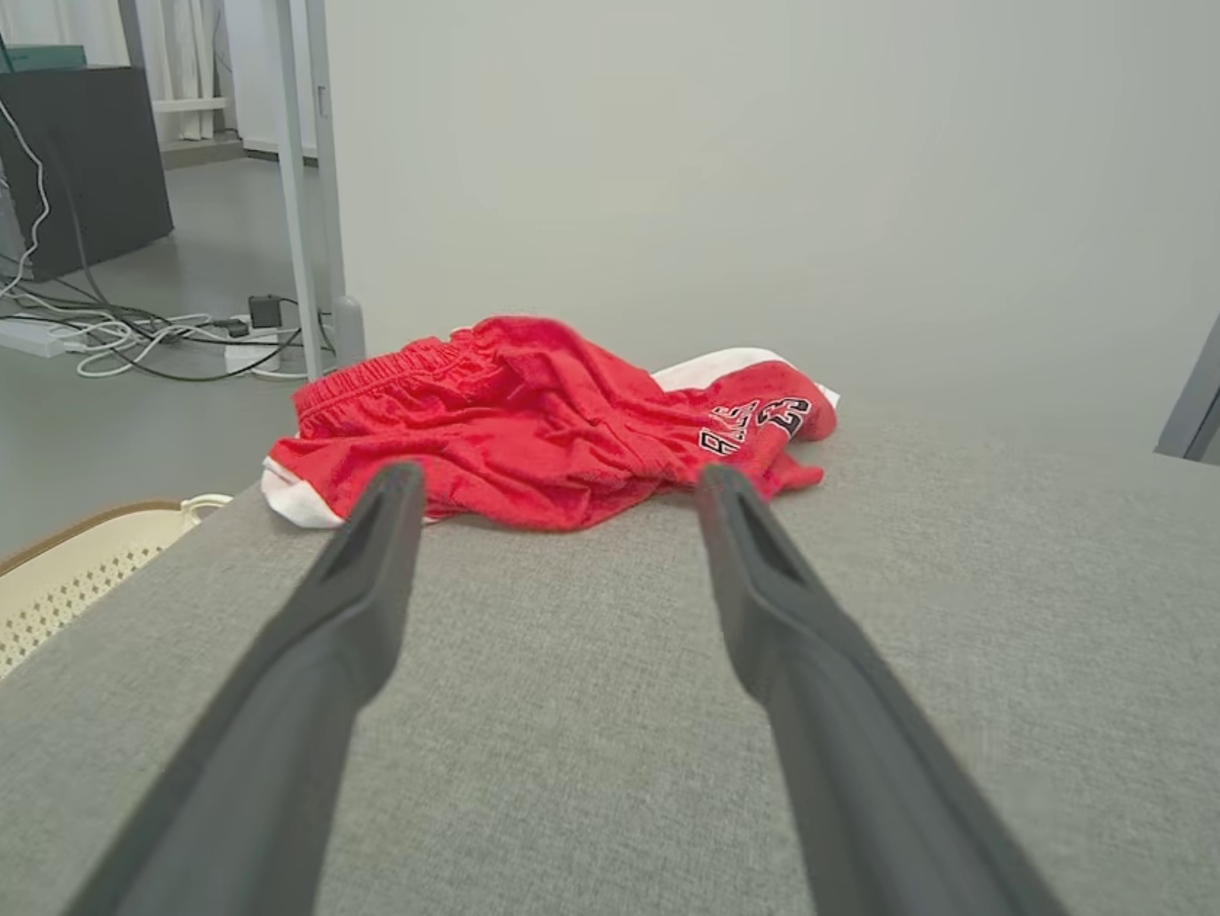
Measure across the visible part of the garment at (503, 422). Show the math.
Physical span ≈ 30.5 cm
Opposite edges: (297, 418), (834, 430)
Apparent span = √((834 - 297)² + (430 - 418)²) = 537 px
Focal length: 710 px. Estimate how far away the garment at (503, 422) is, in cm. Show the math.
Depth = focal length × physical span / apparent span = 710 × 30.5 / 537 = 40.3 cm
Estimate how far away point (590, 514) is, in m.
0.34
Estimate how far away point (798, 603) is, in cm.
7.6
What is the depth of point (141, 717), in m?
0.25
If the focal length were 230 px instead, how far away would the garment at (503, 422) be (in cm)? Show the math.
Depth = focal length × physical span / apparent span = 230 × 30.5 / 537 = 13.1 cm
